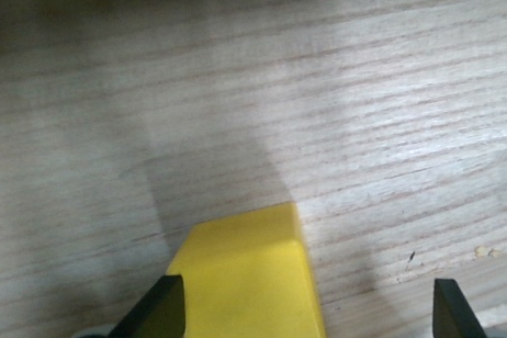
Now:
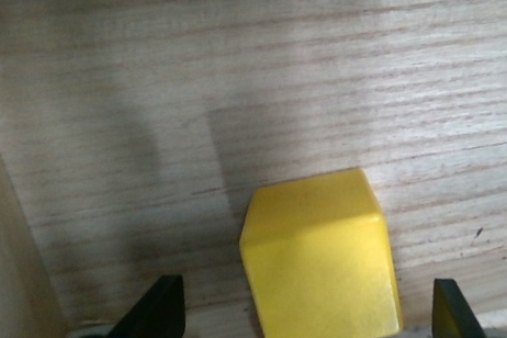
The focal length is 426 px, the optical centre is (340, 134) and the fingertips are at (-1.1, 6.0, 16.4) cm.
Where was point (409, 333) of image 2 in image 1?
out of view
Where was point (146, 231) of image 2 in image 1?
[88, 281]
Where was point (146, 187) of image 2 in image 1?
[87, 238]
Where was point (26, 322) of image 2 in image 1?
out of view
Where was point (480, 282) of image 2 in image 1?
[412, 304]
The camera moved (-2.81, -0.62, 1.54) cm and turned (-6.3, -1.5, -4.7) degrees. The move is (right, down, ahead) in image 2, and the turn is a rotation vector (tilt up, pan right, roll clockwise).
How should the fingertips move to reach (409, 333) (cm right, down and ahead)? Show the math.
Same point in image 1: out of view, so can't triangulate
Estimated depth: about 16.6 cm
Right of the camera = (x - centre x) * depth / focal length = (409 - 340) * 16.6 / 426 = 2.7 cm
Down from the camera = (y - centre y) * depth / focal length = (333 - 134) * 16.6 / 426 = 7.8 cm
Offset = (right, down, depth) - fingertips = (2.7, 7.8, 16.6) - (-1.1, 6.0, 16.4) = (3.8, 1.8, 0.2) cm
If I closed now, would that point be between the fingertips? no
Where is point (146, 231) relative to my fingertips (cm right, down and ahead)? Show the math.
Same point in image 1: (88, 281)
Lens distortion: small
With the camera's turn undone = (88, 281) rotated by (6.3, 1.5, 4.7) degrees = (101, 209)
Disparity in x = 101 - 146 = -45 px
Pixels from centre = 101 - 340 = -239 px
Depth = (focal length * move right - pixels from centre * move ahead) / disparity = (426 * (-2.81) - (-239) * 1.54) / (-45) = (-1197.06 - (-368.06)) / (-45) = -829 / (-45) = 18.4 cm
Right of the camera = (x - centre x) * depth / focal length = (146 - 340) * 18.4 / 426 = -8.4 cm
Down from the camera = (y - centre y) * depth / focal length = (231 - 134) * 18.4 / 426 = 4.2 cm
Offset = (right, down, depth) - fingertips = (-8.4, 4.2, 18.4) - (-1.1, 6.0, 16.4) = (-7.3, -1.8, 2.0) cm
If I closed now, would that point be between the fingertips? no
